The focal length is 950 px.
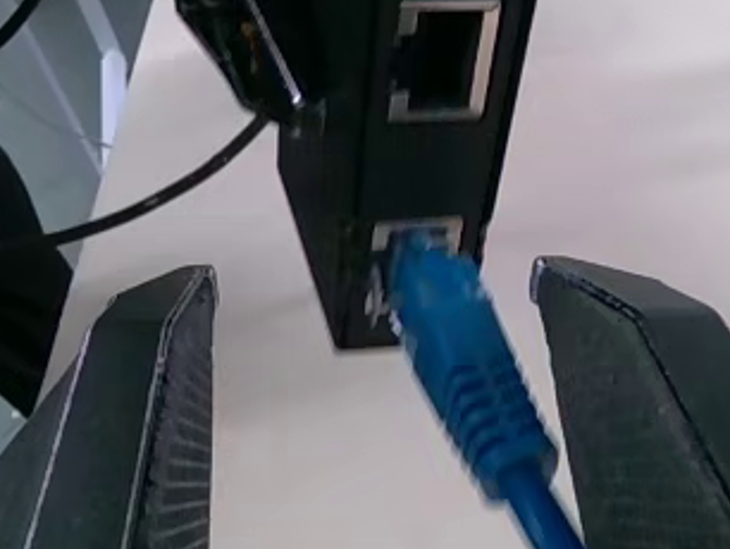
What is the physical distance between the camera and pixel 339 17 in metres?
0.115

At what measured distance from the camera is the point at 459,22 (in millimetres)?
111

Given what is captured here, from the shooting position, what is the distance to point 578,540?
0.085 meters

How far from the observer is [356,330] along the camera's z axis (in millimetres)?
138

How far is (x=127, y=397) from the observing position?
70mm

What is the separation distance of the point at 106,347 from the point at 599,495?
4.6 cm

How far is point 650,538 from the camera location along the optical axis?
0.075 metres

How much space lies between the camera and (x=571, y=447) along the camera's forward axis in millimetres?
101

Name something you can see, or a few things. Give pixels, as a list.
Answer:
- blue Ethernet cable (480,397)

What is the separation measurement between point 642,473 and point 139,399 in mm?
40

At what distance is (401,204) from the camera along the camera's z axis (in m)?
0.126

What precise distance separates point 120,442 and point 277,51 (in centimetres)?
6.8

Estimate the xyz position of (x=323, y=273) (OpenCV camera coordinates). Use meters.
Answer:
(-0.006, 0.000, 0.138)

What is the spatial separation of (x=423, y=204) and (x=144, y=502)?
7.3 centimetres

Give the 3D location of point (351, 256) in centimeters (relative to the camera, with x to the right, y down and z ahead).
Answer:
(-0.2, -0.2, 12.9)
